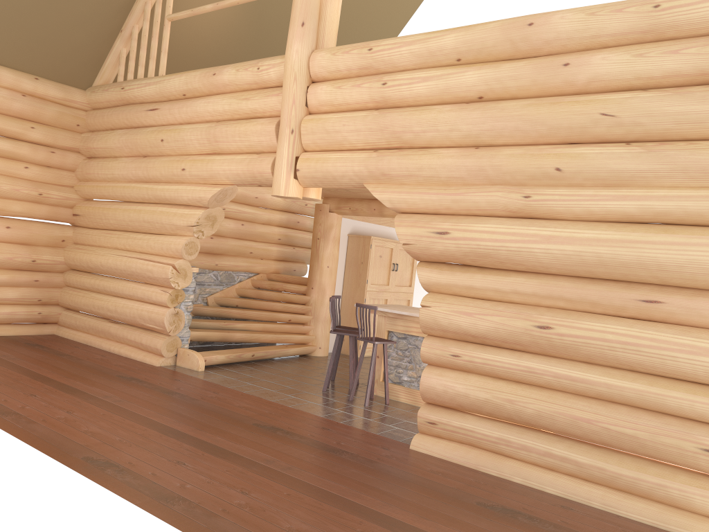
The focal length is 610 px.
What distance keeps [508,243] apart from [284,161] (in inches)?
126

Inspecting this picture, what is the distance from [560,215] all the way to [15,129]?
8802mm

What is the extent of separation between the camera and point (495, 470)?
5810 millimetres

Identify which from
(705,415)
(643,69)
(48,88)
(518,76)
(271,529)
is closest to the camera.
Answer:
(271,529)

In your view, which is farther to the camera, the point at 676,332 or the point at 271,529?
the point at 676,332

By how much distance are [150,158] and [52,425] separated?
16.5 ft

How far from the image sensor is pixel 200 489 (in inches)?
186

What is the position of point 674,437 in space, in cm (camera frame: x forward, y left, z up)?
(496, -258, -139)

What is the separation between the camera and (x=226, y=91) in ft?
29.1

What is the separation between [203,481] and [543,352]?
3225mm

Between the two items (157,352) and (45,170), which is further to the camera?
(45,170)

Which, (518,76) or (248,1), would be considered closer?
(518,76)

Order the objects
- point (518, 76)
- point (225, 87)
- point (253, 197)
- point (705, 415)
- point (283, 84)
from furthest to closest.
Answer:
point (253, 197) > point (225, 87) > point (283, 84) > point (518, 76) > point (705, 415)

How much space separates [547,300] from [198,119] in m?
5.90

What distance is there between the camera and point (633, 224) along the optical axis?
17.7 ft

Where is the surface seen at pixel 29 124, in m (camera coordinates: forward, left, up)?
(10.25, 5.43, 2.36)

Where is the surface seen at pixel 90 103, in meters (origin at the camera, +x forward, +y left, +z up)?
(10.97, 4.72, 2.90)

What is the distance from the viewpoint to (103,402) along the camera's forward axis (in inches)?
270

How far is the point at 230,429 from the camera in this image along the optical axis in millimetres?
6349

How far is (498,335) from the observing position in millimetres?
5938

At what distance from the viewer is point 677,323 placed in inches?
204

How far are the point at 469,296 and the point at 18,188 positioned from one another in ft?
26.1

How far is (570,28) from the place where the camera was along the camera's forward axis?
18.9 ft
